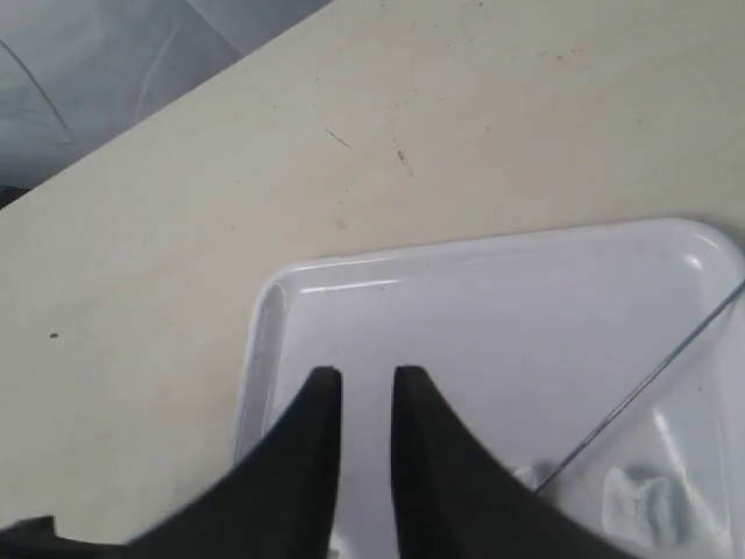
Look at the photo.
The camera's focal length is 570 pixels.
- sideways move needed to align with the tray at x=533, y=328 in cm? Just the number. Use signs: + is right.
= 8.3
- how far do I still have to push forward to be even with the tray at x=533, y=328
In cm, please. Just the number.
= 15.0
